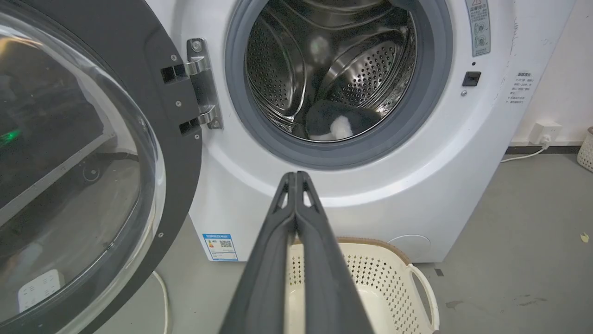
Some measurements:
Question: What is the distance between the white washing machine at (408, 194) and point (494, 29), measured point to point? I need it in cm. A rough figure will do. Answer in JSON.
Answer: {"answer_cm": 29}

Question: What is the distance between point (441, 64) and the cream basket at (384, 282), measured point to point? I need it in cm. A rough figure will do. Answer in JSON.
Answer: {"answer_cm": 46}

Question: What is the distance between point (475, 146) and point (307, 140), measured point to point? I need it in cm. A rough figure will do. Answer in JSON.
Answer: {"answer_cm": 30}

